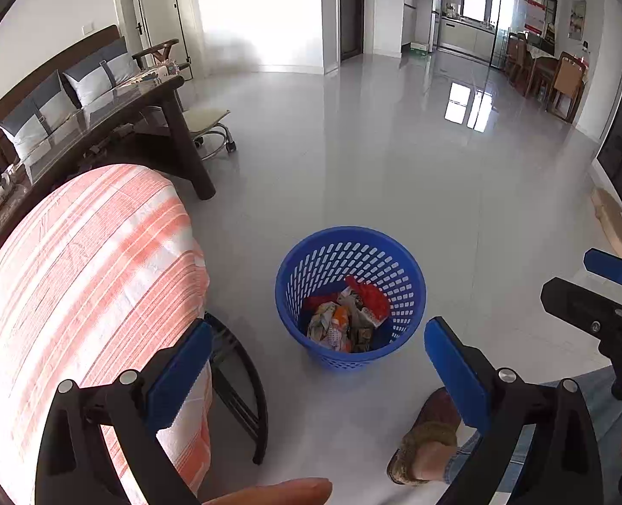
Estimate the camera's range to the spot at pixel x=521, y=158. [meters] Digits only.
1.155
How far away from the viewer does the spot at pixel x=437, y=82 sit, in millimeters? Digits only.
1926
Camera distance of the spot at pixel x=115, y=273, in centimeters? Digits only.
20.5
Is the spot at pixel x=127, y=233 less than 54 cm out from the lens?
Yes
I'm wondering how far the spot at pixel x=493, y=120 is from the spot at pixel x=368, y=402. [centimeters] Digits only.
209.0
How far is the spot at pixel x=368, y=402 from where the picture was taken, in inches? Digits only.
20.8
